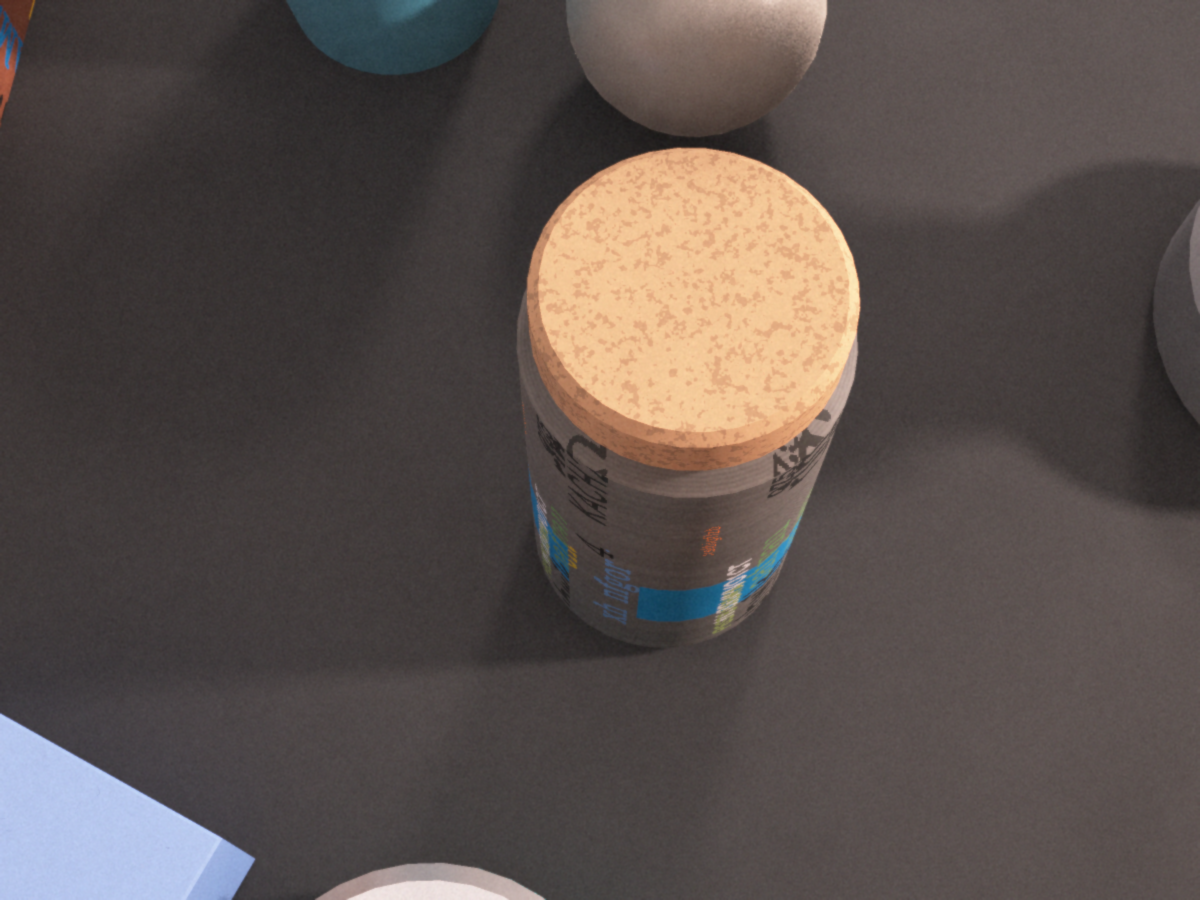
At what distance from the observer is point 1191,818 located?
376 mm

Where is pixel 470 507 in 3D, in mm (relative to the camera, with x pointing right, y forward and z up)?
(-32, 402, -14)

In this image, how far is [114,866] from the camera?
1.097 ft

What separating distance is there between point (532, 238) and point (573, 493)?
14.1 centimetres

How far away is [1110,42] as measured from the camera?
45.2 cm

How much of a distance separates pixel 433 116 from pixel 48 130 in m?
0.104

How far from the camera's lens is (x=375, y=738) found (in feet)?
1.252

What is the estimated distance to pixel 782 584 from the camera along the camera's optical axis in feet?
1.298

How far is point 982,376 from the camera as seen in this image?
1.364ft

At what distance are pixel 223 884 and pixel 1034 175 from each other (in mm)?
274

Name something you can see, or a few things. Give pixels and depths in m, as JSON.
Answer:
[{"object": "jar", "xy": [680, 387], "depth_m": 0.268}]

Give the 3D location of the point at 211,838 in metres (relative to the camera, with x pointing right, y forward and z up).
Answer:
(-0.081, 0.337, -0.081)

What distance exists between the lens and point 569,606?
38.5 centimetres

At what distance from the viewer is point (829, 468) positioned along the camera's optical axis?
40.6 centimetres

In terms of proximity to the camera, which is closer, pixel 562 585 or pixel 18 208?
pixel 562 585

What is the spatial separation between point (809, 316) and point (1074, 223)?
18.7cm

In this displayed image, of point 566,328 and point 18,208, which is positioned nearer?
point 566,328

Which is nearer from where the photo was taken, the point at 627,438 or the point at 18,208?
the point at 627,438
